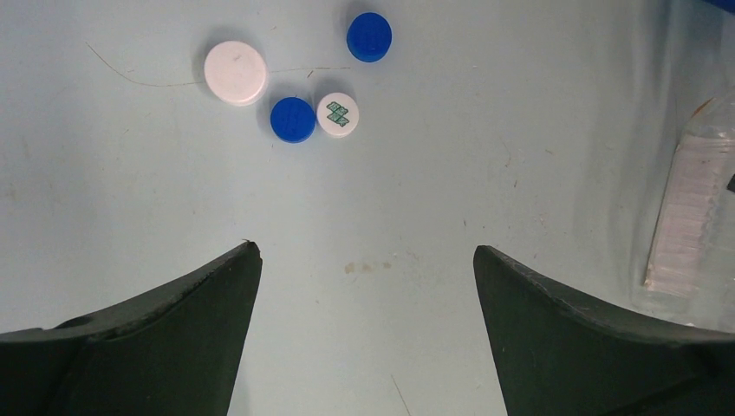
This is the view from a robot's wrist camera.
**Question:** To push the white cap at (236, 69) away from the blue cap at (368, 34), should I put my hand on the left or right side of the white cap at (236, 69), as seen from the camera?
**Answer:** right

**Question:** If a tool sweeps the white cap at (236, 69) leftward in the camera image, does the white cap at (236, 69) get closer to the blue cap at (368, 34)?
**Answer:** no

